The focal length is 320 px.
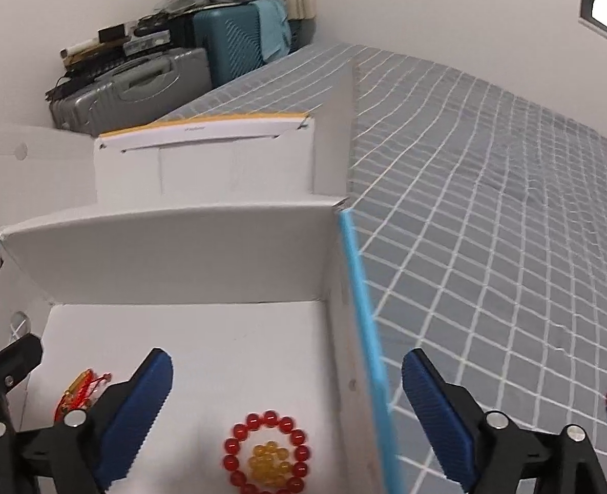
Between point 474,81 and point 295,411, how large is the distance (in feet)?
3.520

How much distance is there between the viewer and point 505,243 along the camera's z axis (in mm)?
390

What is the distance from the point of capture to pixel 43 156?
0.277 metres

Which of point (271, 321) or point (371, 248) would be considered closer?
point (271, 321)

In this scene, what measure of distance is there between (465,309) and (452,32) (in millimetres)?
996

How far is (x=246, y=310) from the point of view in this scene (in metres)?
0.299

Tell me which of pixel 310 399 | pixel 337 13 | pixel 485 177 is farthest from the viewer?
pixel 337 13

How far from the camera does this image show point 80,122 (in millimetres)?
551

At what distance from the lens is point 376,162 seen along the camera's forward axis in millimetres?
523

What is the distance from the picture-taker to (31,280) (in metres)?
0.249

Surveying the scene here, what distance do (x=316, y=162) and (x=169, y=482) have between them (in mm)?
396

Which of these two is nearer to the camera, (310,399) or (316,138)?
(310,399)

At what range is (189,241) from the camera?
0.787 feet

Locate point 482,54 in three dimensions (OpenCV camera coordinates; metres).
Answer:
(0.604, -0.658, 0.791)

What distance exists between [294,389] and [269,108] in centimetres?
63.2

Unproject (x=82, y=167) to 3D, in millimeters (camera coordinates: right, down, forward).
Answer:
(-321, -123, 371)

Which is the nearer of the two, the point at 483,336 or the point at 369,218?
the point at 483,336

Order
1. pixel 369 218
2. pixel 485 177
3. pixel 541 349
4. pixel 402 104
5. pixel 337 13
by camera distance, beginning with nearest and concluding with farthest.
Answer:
pixel 541 349, pixel 369 218, pixel 485 177, pixel 402 104, pixel 337 13

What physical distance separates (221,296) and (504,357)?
296mm

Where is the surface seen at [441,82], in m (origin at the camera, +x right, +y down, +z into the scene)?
(0.424, -0.507, 0.809)

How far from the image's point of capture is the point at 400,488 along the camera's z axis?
4.16 inches

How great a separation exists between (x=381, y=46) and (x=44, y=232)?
117.7cm

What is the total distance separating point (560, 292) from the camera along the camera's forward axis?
0.327 m
